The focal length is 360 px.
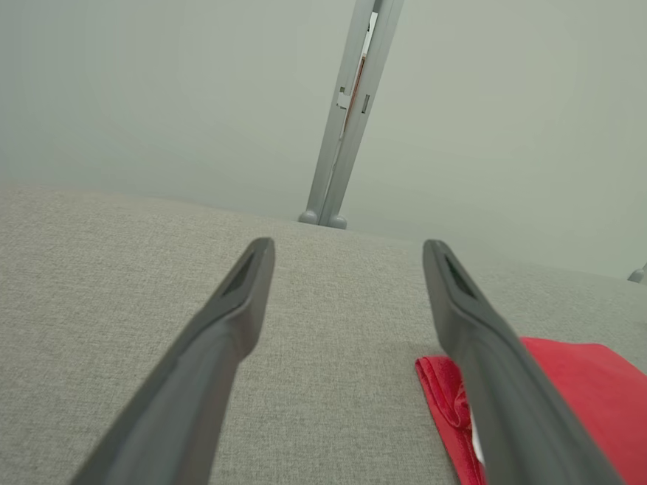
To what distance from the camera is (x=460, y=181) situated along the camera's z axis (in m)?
0.79

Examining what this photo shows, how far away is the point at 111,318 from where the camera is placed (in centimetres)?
24.9

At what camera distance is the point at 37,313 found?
239 mm

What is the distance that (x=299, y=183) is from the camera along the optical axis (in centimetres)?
73.7

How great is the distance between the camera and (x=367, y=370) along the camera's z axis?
25.8 cm

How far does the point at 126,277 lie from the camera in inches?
11.25

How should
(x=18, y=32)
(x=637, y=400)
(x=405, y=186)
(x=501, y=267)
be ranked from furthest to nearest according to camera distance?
(x=405, y=186) → (x=18, y=32) → (x=501, y=267) → (x=637, y=400)

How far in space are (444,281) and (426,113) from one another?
0.69 m

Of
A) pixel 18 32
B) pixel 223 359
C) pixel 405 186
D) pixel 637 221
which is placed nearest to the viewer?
pixel 223 359

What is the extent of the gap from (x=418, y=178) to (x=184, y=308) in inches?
24.24

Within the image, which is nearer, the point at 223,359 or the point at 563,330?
the point at 223,359

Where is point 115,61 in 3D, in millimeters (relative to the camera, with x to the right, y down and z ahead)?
(-344, -301, 587)

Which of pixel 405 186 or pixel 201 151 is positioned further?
pixel 405 186

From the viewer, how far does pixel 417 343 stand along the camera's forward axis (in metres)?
0.29

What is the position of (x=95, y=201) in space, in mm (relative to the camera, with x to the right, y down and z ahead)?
(-241, -44, 385)

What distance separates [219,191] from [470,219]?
57.0 cm

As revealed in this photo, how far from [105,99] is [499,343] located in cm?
72.9

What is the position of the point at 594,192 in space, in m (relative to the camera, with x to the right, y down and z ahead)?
(0.678, -0.125, 0.853)

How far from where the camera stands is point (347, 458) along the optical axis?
204 millimetres

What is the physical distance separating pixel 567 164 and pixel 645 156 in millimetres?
226

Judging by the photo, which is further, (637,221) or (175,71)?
(637,221)

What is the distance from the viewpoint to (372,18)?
61.0 centimetres

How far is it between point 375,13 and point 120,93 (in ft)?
1.52
